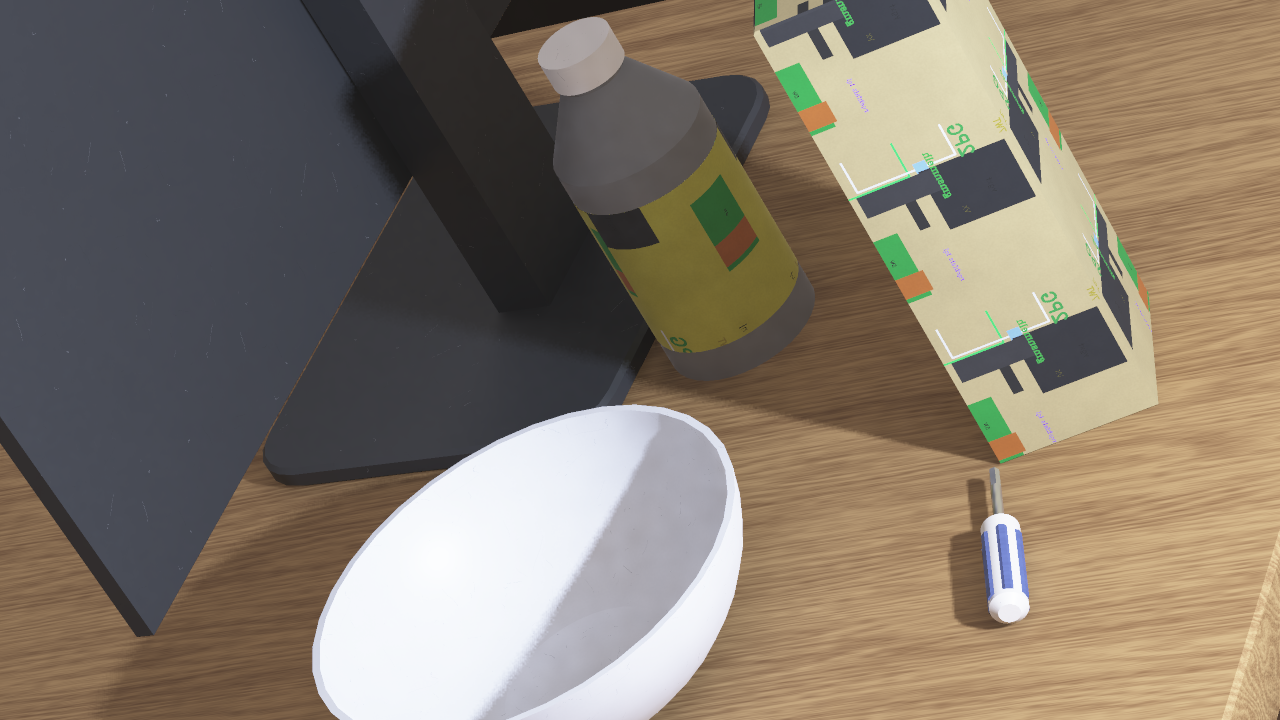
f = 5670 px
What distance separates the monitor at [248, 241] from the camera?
Around 2.14 metres

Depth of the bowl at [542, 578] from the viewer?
Around 2.11 metres

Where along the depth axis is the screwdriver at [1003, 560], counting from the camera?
Around 1.98 metres

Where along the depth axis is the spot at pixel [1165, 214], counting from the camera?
Around 2.12 metres

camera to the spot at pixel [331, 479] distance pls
Around 2.25 metres

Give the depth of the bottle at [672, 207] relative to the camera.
Around 2.13 metres

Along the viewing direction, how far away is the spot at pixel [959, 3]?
Around 1.97 metres

